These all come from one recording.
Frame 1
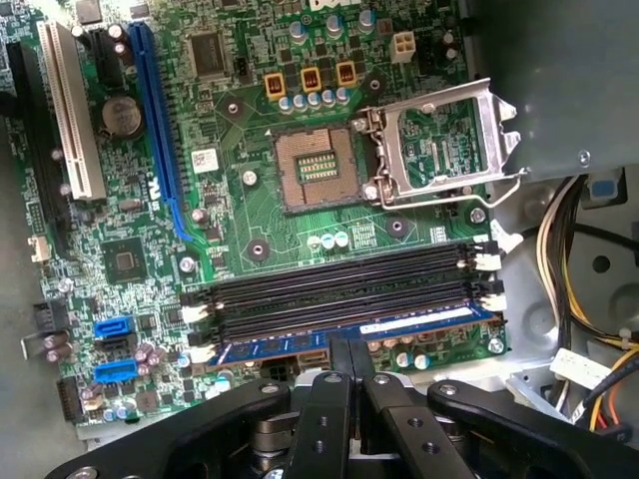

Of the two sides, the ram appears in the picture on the right.
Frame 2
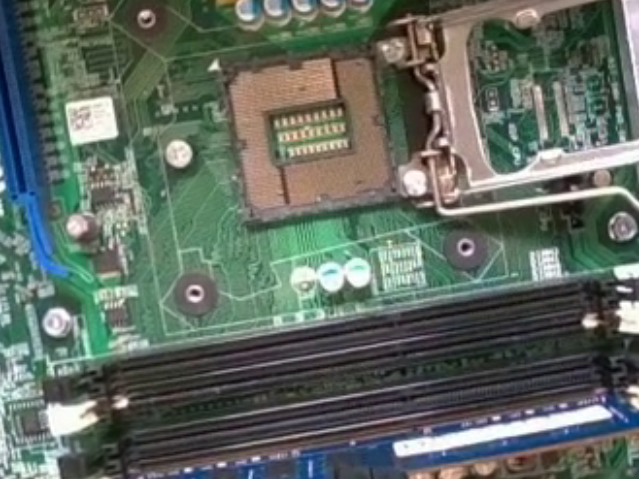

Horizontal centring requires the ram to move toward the left.
